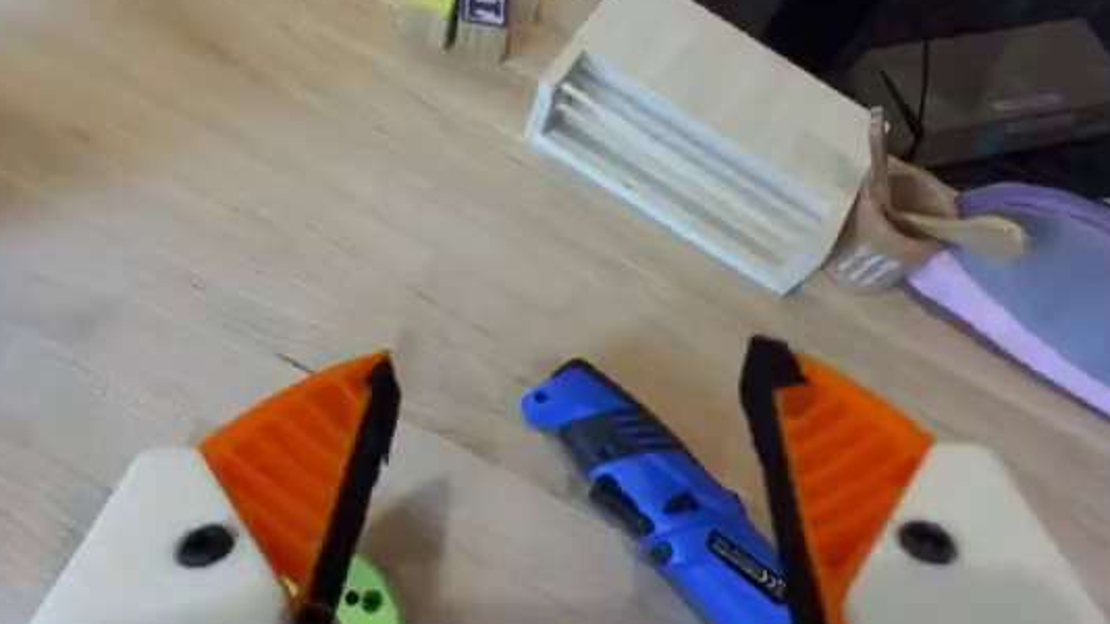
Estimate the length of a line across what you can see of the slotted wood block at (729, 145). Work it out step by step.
True size ≈ 18.4 cm
Edges: (567, 46), (847, 218)
Apparent size = √((847 - 567)² + (218 - 46)²) = 329 px
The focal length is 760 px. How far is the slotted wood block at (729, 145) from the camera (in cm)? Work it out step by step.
Depth = focal length × true size / apparent size = 760 × 18.4 / 329 = 42.5 cm
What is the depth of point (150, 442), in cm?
35.6
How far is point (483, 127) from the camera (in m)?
0.457
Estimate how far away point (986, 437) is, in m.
0.450
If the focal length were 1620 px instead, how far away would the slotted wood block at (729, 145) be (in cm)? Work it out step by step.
Depth = focal length × true size / apparent size = 1620 × 18.4 / 329 = 90.6 cm
